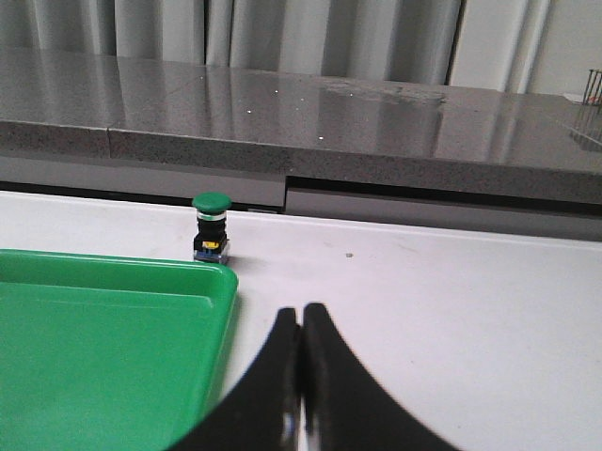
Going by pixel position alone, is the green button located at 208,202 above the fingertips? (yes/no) Yes
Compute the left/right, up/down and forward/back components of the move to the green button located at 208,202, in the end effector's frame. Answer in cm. left: 9.3, down: 8.0, forward: 34.3
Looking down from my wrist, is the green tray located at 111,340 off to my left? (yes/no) Yes
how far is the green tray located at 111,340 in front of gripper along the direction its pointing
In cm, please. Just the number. 22.9
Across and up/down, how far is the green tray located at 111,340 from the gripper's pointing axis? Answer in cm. left: 15.8, down: 16.3
